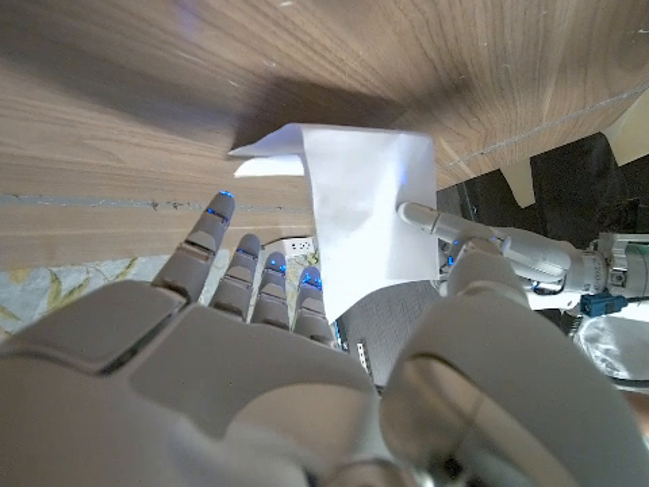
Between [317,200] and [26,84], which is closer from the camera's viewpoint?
[26,84]

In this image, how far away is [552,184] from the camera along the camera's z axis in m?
0.931

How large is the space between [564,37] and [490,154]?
278 millimetres

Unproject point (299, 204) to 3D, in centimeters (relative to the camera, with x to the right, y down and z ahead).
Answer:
(-4.0, -5.5, 46.8)

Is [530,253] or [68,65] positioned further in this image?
[530,253]

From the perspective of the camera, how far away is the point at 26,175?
190 millimetres

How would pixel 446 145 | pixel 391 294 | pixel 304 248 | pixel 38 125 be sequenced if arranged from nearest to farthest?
pixel 38 125
pixel 446 145
pixel 304 248
pixel 391 294

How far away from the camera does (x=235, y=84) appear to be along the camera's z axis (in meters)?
0.169

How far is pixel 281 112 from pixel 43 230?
0.903 feet

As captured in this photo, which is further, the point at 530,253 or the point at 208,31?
the point at 530,253

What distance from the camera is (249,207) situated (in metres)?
0.410

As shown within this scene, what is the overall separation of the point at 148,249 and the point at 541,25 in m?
0.528

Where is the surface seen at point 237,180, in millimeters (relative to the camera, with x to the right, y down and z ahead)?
(-91, -60, 308)

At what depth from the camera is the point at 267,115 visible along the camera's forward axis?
0.207 m

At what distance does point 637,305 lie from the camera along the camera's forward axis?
0.240 meters

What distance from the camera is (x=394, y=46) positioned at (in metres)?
0.181

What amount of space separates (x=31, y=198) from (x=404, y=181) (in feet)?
0.949

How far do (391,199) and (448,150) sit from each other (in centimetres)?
21.2

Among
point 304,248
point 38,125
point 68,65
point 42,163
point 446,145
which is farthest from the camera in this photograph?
point 304,248

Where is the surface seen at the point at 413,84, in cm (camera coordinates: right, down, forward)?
(6.3, -10.5, 22.6)

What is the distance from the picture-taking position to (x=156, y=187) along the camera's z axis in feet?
0.865

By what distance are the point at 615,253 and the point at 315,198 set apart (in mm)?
222

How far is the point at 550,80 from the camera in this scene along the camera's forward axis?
28.8cm
